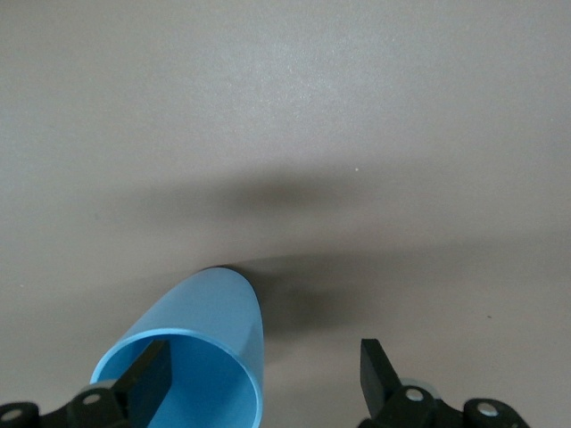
which one is more distant point x=17, y=396 or point x=362, y=164
Point x=17, y=396 lies farther out.
What distance is point x=166, y=20 from the camera at?
I'd estimate 207 mm.
how far away is point x=360, y=197 from the camera in this shot
Maybe 237 mm.
What's the distance to point x=359, y=209 from the camera position?
Maybe 240 mm.
